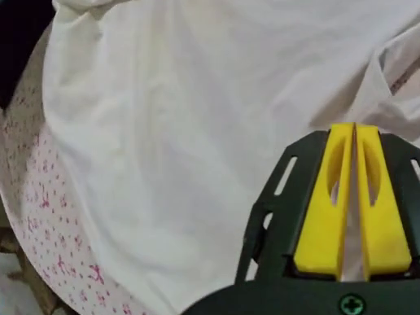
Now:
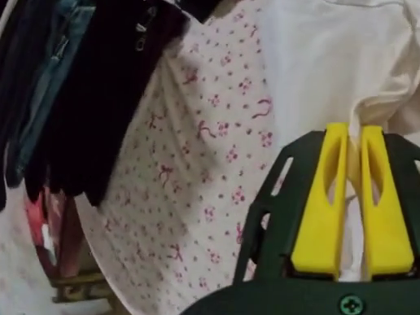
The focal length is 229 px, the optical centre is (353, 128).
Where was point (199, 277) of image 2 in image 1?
[45, 160]
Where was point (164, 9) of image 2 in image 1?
out of view
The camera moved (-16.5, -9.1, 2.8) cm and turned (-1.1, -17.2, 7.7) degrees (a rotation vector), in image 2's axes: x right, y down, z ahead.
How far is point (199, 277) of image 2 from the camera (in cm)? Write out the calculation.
Same point in image 1: (45, 160)
Lens distortion: too large to triangulate
Estimated depth ~ 20.9 cm
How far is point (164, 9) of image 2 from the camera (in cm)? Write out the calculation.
Same point in image 1: out of view, so can't triangulate
Estimated depth ~ 25.2 cm
